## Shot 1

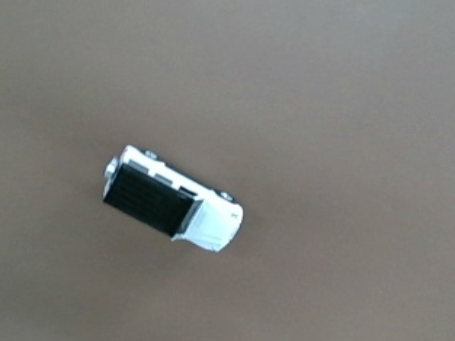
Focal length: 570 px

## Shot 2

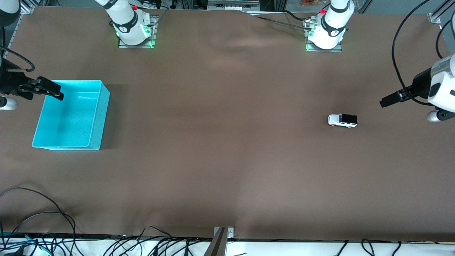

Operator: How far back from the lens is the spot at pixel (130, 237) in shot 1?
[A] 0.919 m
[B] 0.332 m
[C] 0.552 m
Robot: C
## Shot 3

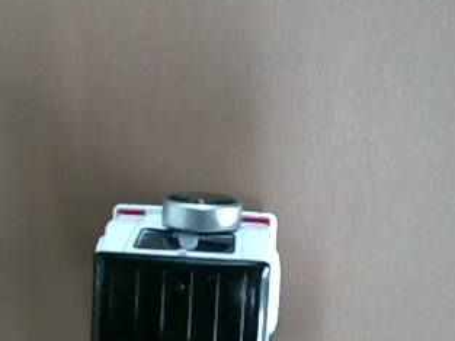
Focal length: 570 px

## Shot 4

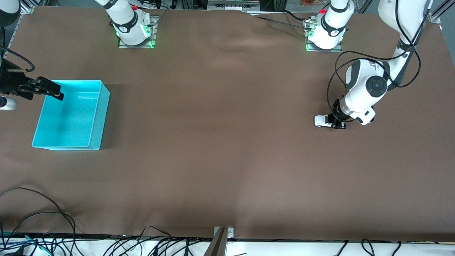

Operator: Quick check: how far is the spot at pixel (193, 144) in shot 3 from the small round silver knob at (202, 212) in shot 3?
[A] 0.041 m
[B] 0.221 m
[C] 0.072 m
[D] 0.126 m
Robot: A
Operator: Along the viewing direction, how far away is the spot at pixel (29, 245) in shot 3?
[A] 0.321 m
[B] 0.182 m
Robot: B
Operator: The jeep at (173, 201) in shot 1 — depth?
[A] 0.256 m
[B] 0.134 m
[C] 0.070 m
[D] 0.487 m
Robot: D
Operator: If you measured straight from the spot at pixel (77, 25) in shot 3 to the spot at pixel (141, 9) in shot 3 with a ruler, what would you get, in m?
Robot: 0.021 m
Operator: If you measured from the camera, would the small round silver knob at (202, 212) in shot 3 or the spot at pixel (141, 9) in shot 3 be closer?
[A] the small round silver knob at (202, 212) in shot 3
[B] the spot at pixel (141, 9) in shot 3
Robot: A
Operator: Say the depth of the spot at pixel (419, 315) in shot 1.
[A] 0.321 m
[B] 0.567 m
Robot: B
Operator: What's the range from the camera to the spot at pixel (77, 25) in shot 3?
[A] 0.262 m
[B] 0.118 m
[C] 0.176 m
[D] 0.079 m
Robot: C
